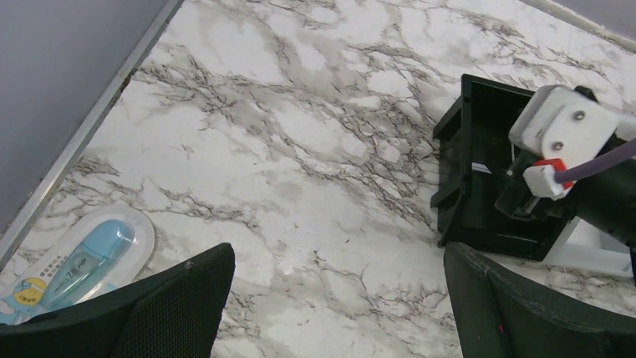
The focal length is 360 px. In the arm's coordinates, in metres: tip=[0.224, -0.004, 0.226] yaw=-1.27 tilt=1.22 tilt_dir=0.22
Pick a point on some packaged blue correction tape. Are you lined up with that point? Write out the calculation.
Packaged blue correction tape: pixel (94, 261)
Where the gripper would land if lowered vertically: (300, 298)
Gap right in the picture: about -0.177 m
Gap up in the picture: about 0.027 m
Picture right, in the arm's axes = (cos(yaw), sin(yaw)) = (cos(-1.27), sin(-1.27)) = (0.296, -0.955)
Picture up, in the arm's axes = (-sin(yaw), cos(yaw)) = (0.955, 0.296)
Move = gap right * picture right + gap up * picture up = -0.177 * (0.296, -0.955) + 0.027 * (0.955, 0.296) = (-0.027, 0.177) m
Target = tip + move = (0.224, -0.004) + (-0.027, 0.177) = (0.197, 0.173) m
Length of the move = sqrt((-0.027)^2 + 0.177^2) = 0.179 m
Lined up (within 0.02 m)? 0.179 >= 0.02, so no
